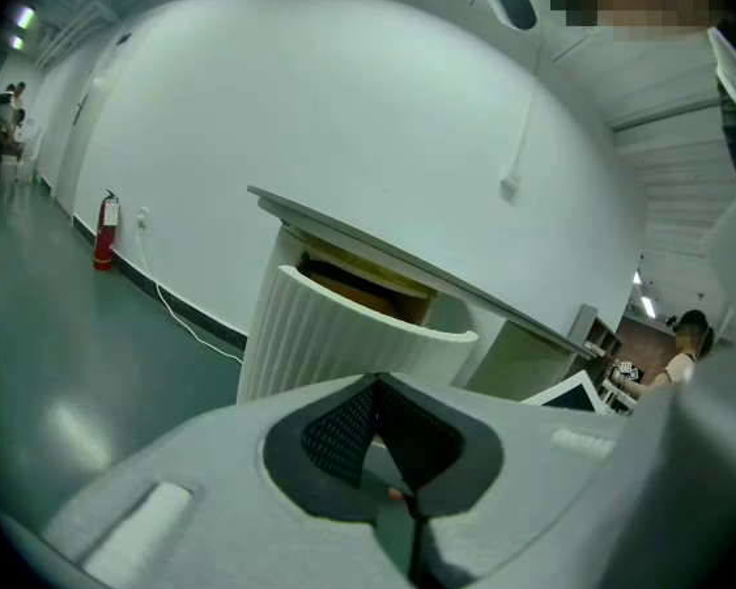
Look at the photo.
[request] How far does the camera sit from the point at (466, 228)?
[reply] Approximately 0.778 metres.
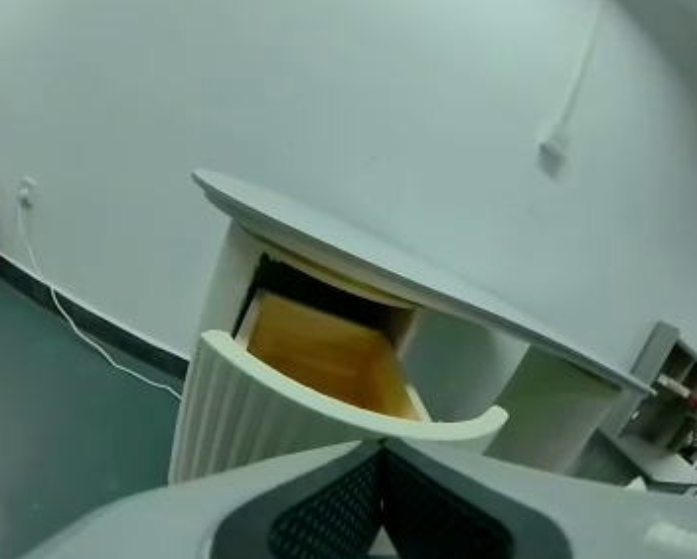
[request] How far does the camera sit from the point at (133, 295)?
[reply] Approximately 0.953 metres.
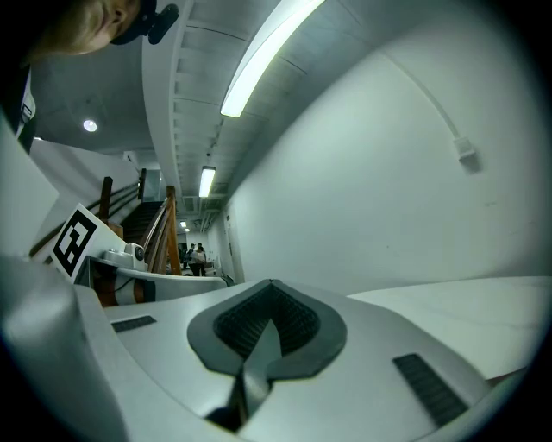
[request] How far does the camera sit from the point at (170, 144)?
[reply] Approximately 1.169 metres.
